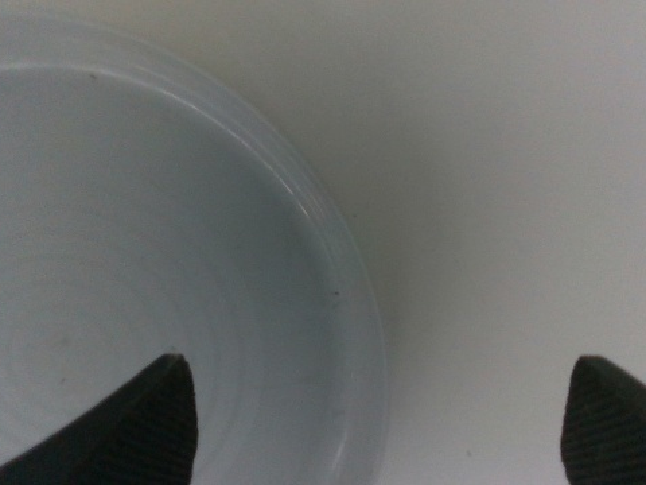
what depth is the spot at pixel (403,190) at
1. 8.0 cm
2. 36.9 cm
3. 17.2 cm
3
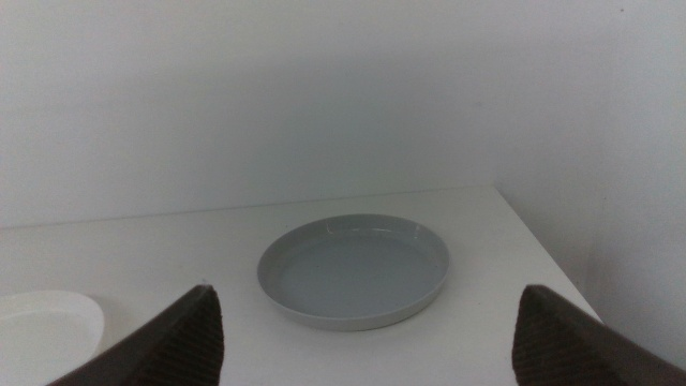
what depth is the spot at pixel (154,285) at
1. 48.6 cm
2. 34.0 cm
1
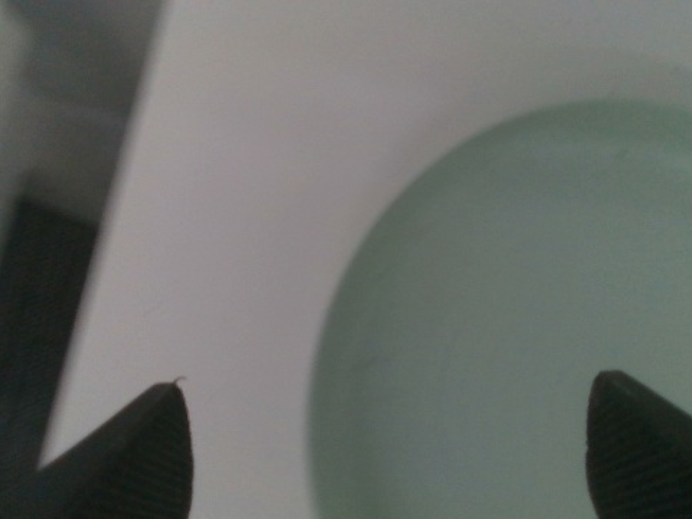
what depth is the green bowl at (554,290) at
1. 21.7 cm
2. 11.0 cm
1
